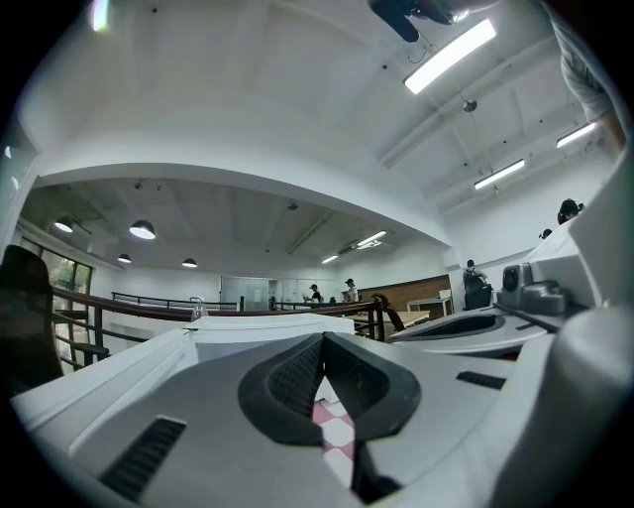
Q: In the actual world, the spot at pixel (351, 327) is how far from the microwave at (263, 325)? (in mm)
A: 249
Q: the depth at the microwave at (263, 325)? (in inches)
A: 13.4
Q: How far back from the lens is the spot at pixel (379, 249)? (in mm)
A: 5511
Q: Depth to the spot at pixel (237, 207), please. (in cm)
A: 322.1
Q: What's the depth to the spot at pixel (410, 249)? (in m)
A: 4.580
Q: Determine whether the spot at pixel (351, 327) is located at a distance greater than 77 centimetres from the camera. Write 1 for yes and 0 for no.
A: 0
